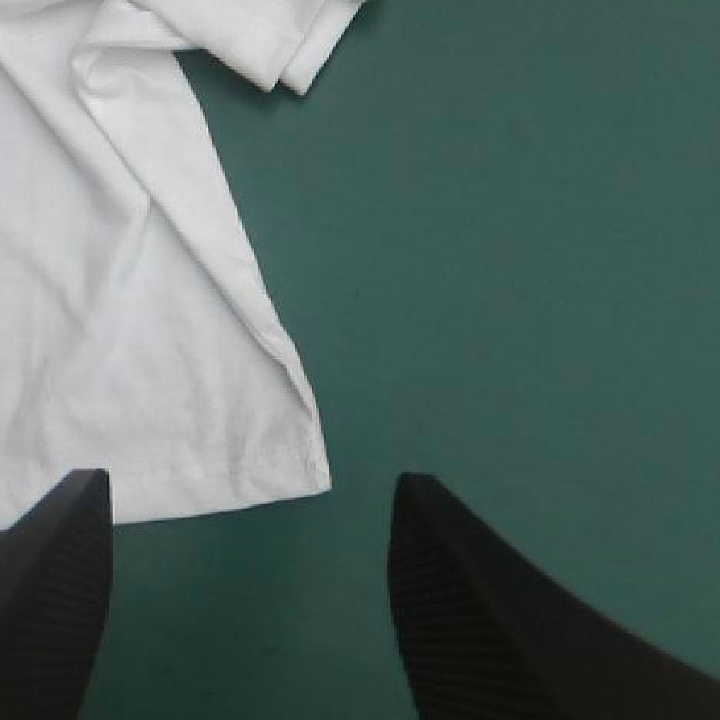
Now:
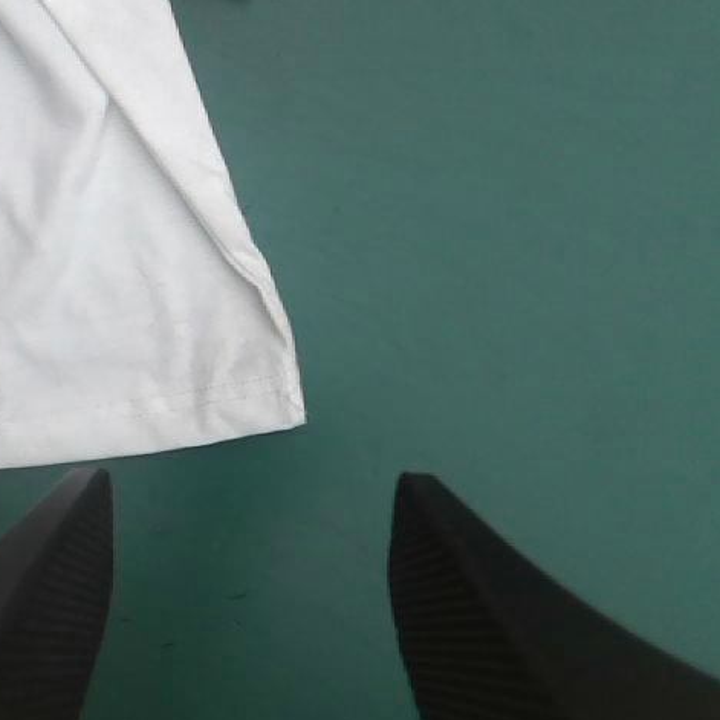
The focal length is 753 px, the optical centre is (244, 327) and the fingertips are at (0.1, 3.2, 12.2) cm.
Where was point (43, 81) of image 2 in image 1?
[93, 185]
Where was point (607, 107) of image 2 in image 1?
[612, 202]
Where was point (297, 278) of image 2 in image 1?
[321, 358]
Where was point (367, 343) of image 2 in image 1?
[386, 415]
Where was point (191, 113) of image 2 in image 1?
[224, 212]
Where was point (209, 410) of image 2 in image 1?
[242, 477]
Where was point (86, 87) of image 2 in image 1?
[130, 190]
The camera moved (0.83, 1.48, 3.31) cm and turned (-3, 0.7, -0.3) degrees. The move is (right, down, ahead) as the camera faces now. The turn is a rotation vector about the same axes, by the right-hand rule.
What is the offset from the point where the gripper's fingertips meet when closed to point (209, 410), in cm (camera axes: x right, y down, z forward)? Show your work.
In image 1: (242, 477)
Lens distortion: small
Corrected for the turn = (242, 477) rotated by (3, -0.7, 0.3) degrees = (232, 436)
Shift in y = 436 - 410 = 26 px
Pixels from centre = 436 - 327 = 109 px
Depth = (focal length * move down - pixels from centre * move ahead) / shift = (753 * 1.48 - 109 * 3.31) / 26 = (1114.44 - 360.79) / 26 = 753.65 / 26 = 29.0 cm
Right of the camera = (x - centre x) * depth / focal length = (209 - 244) * 29.0 / 753 = -1.3 cm
Down from the camera = (y - centre y) * depth / focal length = (410 - 327) * 29.0 / 753 = 3.2 cm
Offset = (right, down, depth) - fingertips = (-1.3, 3.2, 29.0) - (0.1, 3.2, 12.2) = (-1.4, 0.0, 16.8) cm
Between the fingers? no
